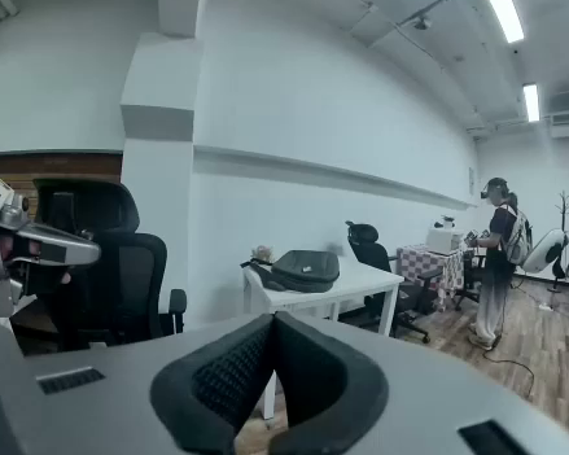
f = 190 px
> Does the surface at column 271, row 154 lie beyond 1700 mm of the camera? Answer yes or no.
no
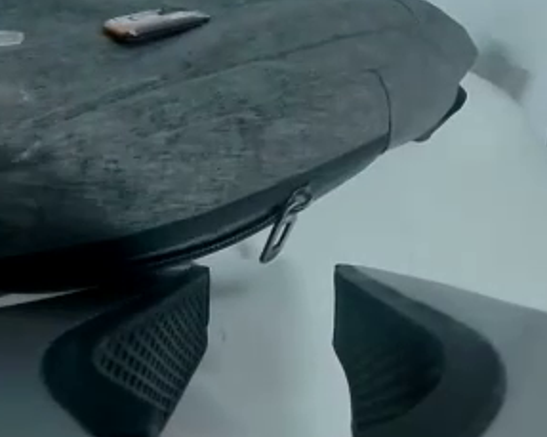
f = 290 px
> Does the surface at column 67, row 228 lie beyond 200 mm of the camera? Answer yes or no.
no
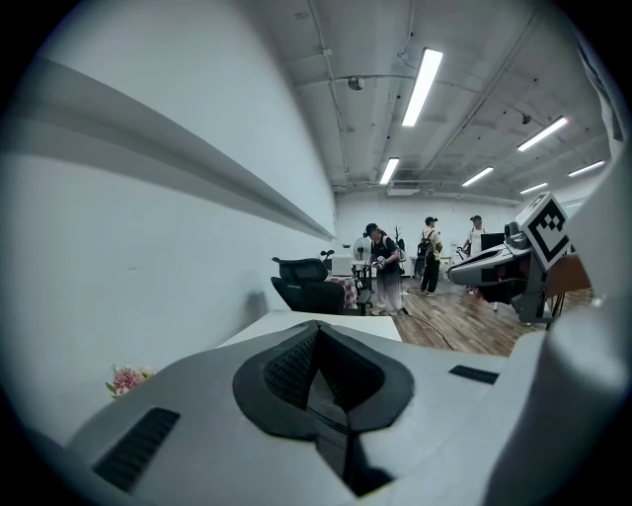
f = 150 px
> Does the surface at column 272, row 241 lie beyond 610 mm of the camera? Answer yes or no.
yes
